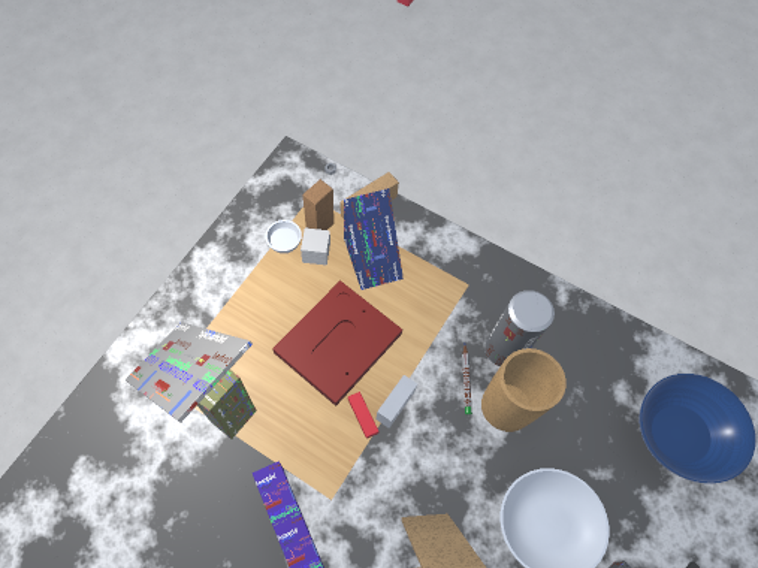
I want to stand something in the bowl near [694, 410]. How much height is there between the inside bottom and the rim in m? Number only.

0.039

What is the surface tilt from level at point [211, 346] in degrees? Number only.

48

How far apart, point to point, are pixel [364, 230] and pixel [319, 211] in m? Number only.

0.068

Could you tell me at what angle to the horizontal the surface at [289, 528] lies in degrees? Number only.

0

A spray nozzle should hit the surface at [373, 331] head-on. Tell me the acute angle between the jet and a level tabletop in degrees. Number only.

90

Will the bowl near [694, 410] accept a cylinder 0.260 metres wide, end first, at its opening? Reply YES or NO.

NO

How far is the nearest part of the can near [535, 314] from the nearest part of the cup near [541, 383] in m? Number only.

0.016

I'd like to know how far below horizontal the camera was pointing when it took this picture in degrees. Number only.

63

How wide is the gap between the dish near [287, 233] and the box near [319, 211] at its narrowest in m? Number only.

0.011

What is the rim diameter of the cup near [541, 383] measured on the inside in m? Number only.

0.065

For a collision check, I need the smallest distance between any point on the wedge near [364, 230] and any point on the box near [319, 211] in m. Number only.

0.027

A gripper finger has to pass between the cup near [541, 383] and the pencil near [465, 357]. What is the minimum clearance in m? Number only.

0.013

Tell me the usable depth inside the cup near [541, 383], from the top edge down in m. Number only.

0.113

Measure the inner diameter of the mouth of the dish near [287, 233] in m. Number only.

0.047

